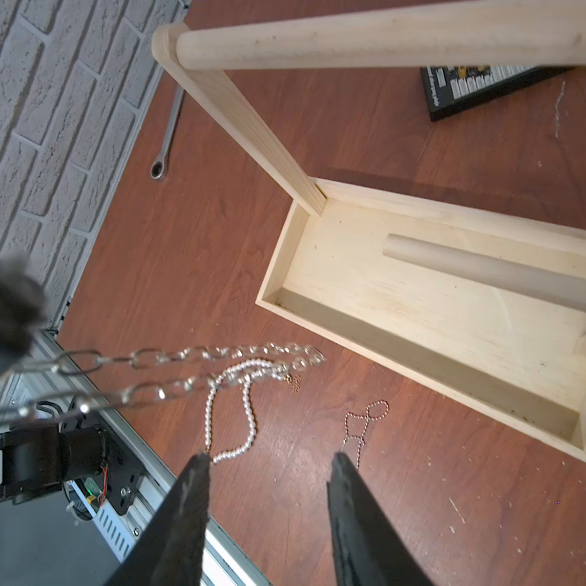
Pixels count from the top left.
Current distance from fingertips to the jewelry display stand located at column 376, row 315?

10.7 inches, roughly.

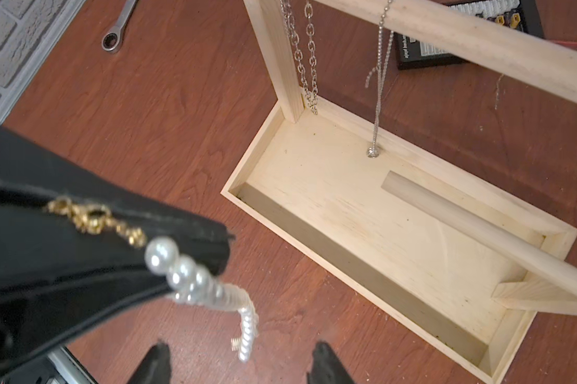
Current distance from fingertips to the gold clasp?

2.1 inches, roughly.

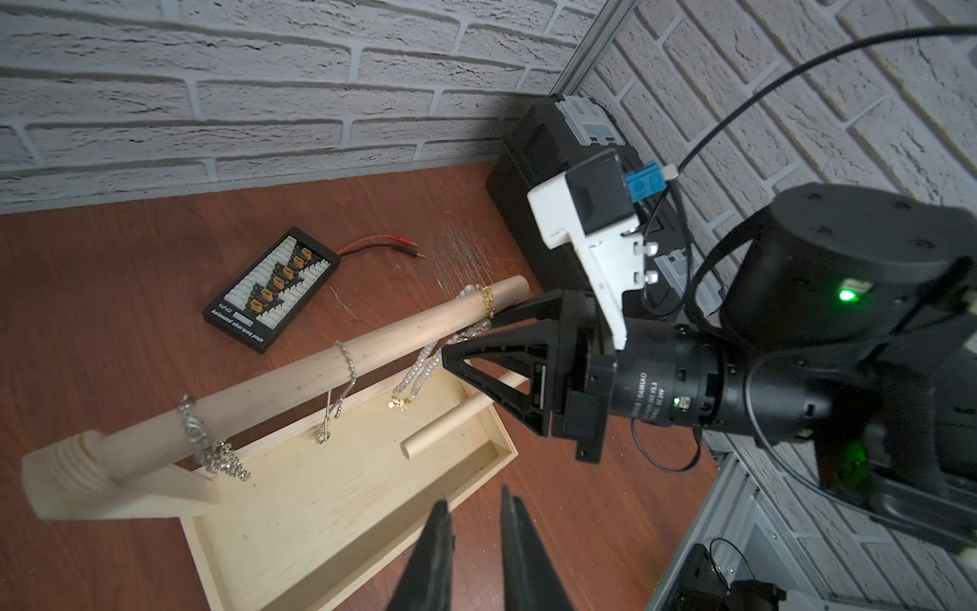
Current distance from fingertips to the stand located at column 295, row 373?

4.2 inches, roughly.

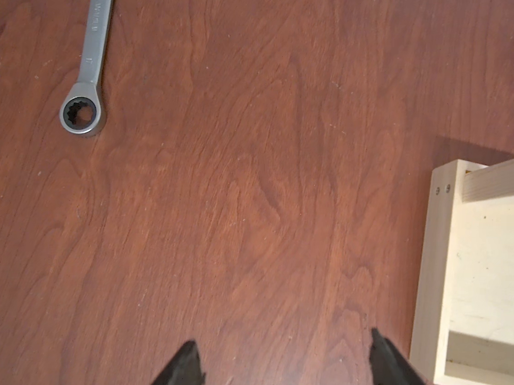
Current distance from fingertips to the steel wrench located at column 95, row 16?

12.0 inches, roughly.

